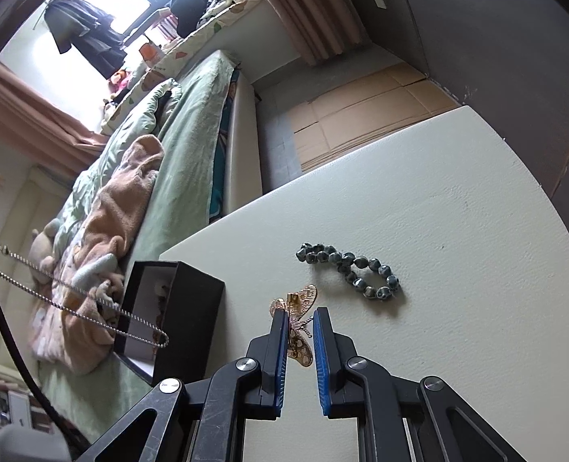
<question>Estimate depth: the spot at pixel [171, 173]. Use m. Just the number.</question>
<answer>0.490</answer>
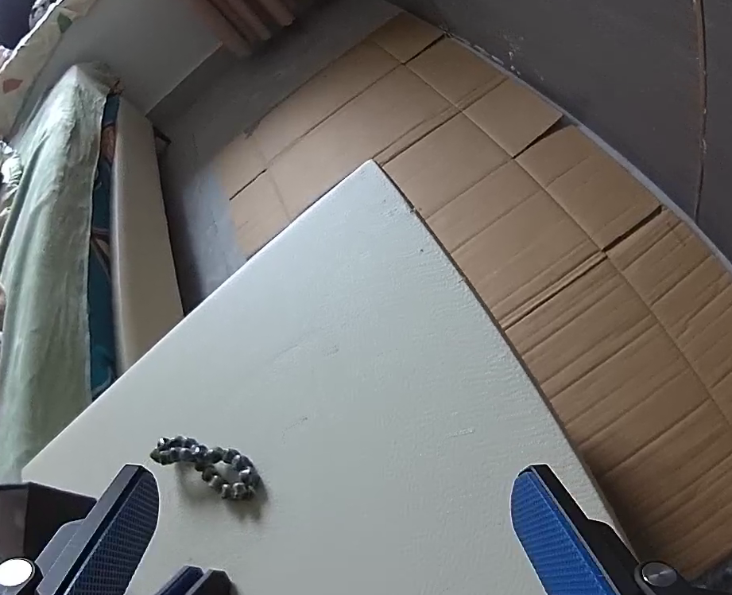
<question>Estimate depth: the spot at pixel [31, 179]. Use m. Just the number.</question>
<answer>0.848</answer>
